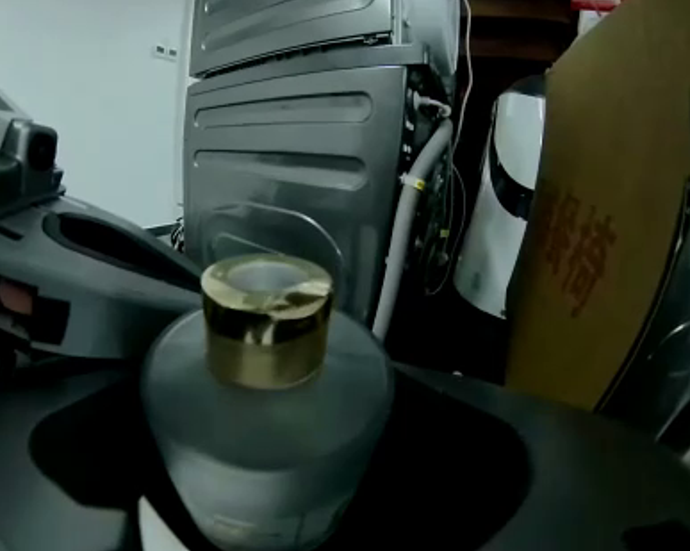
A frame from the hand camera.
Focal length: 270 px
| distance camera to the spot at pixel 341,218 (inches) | 16 |
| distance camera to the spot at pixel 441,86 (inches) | 15 |
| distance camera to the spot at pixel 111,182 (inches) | 52 |
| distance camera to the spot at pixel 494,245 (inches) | 35 |
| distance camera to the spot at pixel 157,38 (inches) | 46 |
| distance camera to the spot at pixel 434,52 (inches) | 14 |
